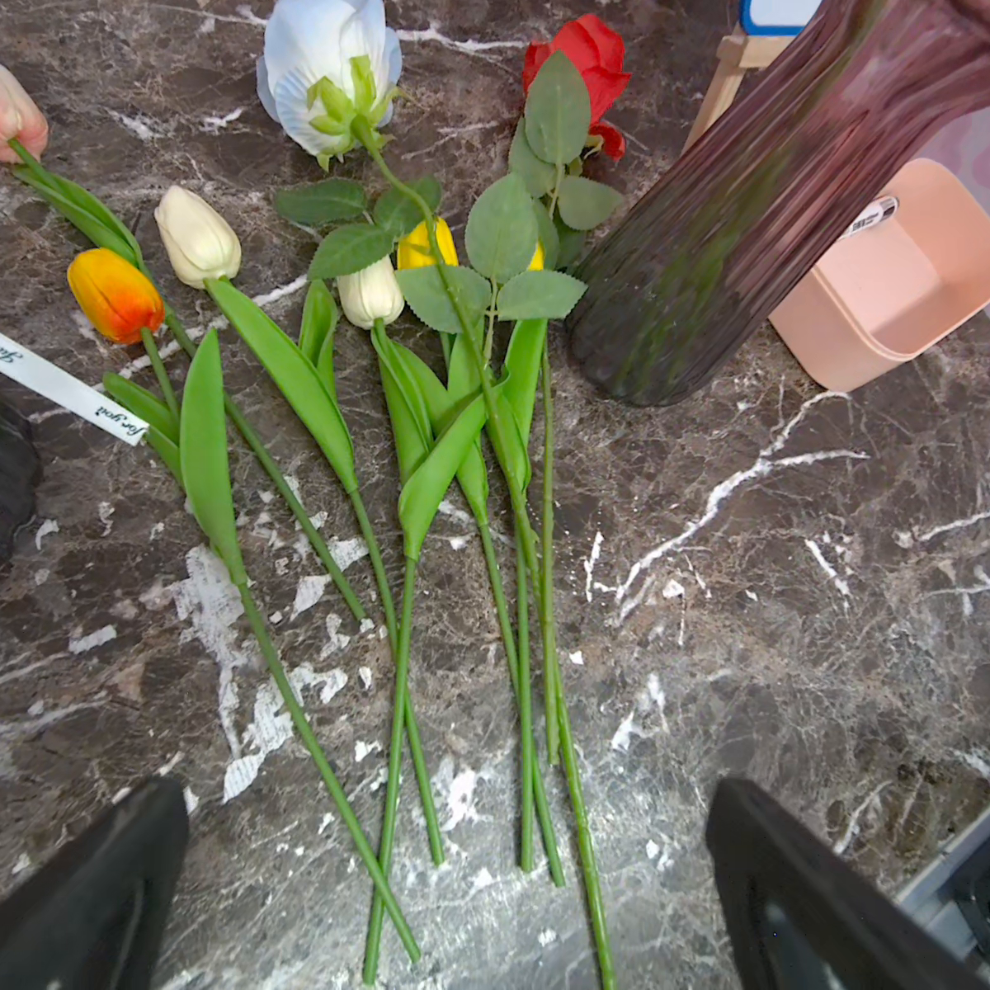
alignment offset from the gripper axis to the red rose at pixel x=589, y=59 - Right by 9.1 cm, up by 15.9 cm.
forward reach from the fingertips to the red rose at pixel x=589, y=59 - 36.6 cm.
